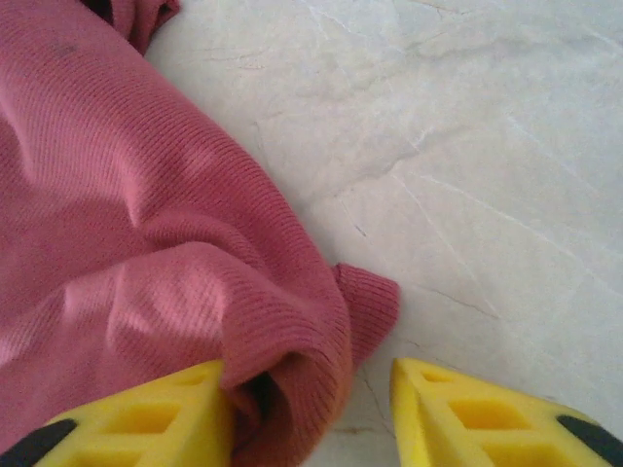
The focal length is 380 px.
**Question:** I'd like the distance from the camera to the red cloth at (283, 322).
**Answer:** 3.2 inches

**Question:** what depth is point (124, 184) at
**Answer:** 4.8 inches

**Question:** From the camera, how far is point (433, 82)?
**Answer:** 5.0 inches

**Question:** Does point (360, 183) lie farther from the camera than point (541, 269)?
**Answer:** yep

